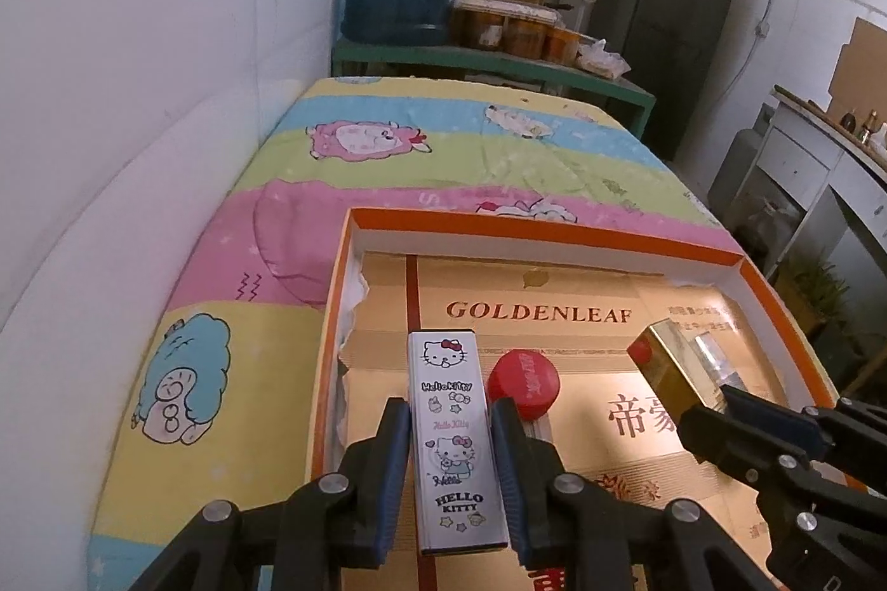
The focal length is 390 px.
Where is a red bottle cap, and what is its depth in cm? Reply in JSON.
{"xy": [524, 383], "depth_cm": 15.7}
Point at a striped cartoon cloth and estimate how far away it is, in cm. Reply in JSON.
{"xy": [458, 145], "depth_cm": 36.0}
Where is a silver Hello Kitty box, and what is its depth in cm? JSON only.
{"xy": [453, 433], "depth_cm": 11.6}
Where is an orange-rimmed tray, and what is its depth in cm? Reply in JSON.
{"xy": [546, 225], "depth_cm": 22.3}
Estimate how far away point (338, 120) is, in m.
0.377
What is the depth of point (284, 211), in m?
0.247
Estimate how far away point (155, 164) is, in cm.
16.6
